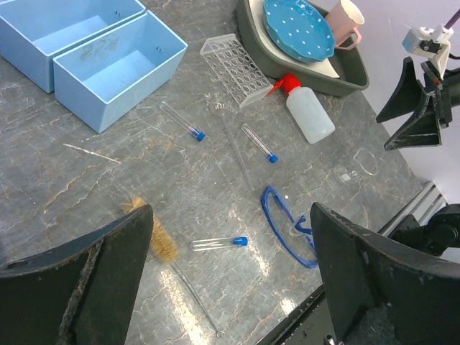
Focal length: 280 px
Query: Scanning sideways across the image, starting from which edge, right or left, would the blue tray at x=111, y=72 turn up sooner?
Result: left
Query: If the gripper sweeps from the far right of the camera view to the far left, does it pass the tan tube brush at x=163, y=246 before or after passing its current position?
Result: after
Query: Which way, left or right, is the wrong direction to pan the camera to centre the blue tray at x=111, y=72?
Result: right
